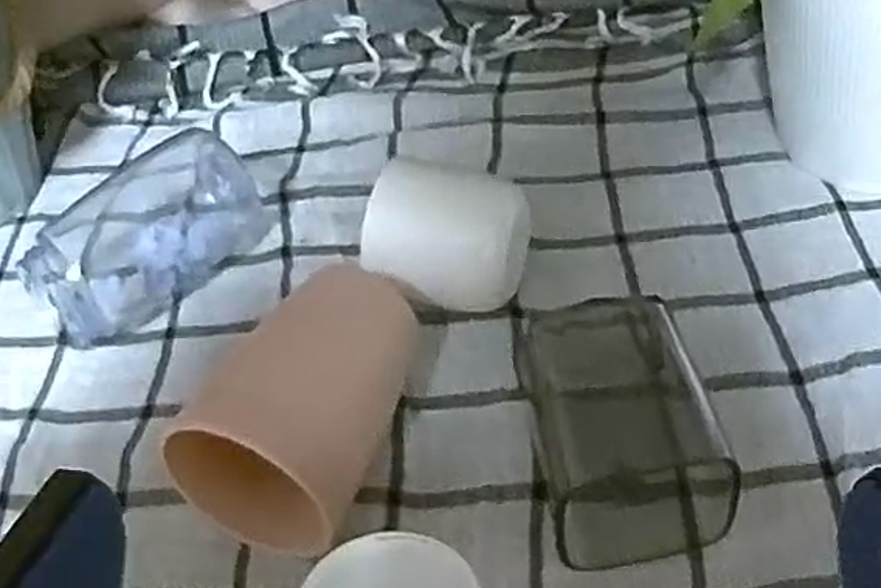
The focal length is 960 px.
Horizontal move in the image needed to bring the pink cup seen at (293, 415) to the white cup seen at (449, 231): right.
Vertical direction of the pink cup seen at (293, 415) from the white cup seen at (449, 231) in the frame: down
